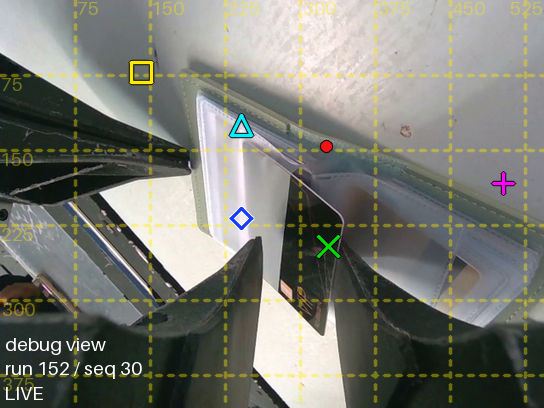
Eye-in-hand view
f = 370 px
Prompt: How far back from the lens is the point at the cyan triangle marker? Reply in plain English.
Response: That's 14.7 cm.

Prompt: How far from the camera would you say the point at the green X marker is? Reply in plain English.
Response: About 14.1 cm.

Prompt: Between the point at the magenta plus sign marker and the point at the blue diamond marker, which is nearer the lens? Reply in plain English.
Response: the point at the magenta plus sign marker

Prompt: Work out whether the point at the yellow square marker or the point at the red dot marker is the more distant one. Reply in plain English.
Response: That would be the point at the yellow square marker.

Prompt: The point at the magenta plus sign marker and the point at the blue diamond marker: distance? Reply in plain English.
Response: Around 11.4 cm.

